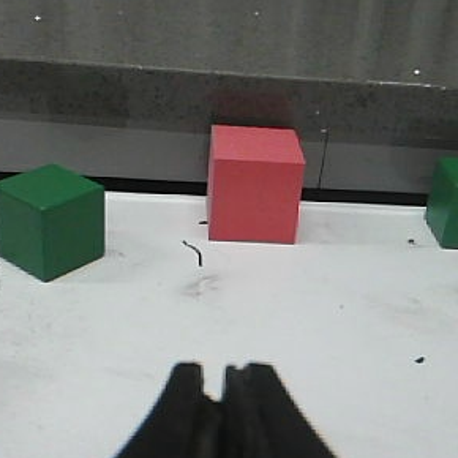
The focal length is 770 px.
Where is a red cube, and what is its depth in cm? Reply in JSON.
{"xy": [256, 163], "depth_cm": 49.3}
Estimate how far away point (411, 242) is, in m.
0.541
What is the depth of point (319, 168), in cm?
57.6
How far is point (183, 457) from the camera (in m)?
0.090
